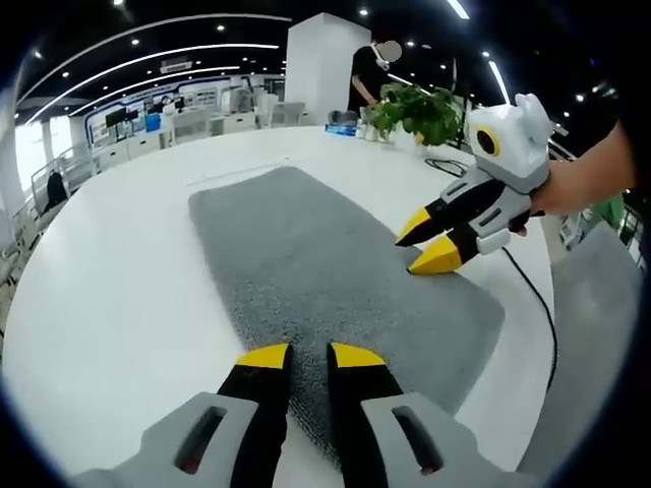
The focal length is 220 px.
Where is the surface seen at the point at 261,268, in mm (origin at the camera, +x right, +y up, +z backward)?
(-47, -17, -172)

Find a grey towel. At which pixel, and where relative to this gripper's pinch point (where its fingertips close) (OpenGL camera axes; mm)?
(336, 275), offset (16, 28, -49)

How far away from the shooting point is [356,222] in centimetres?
24.8

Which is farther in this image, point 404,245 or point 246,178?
point 246,178

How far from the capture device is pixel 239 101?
257.0 centimetres

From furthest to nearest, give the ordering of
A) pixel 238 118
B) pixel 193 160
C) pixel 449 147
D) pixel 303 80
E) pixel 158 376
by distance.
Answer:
pixel 303 80, pixel 238 118, pixel 449 147, pixel 193 160, pixel 158 376

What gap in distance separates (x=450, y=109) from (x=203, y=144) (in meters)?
0.932

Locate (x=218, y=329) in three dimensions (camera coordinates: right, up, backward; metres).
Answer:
(-0.072, -0.058, -0.134)

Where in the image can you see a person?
[368, 71]

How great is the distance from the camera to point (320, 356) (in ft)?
0.381

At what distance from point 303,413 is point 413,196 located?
1.198 ft

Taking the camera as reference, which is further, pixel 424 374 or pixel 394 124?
pixel 394 124

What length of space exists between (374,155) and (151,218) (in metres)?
0.592

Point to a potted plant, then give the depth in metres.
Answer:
[422, 110], 0.569 metres

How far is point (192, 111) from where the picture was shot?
5.911ft

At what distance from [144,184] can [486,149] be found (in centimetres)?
58.8

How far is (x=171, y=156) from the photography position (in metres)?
0.559

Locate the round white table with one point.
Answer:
(122, 295)

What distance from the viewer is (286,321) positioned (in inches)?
5.32

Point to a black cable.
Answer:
(538, 295)

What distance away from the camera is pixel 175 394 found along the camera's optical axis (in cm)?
8.9

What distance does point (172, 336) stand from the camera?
122 millimetres
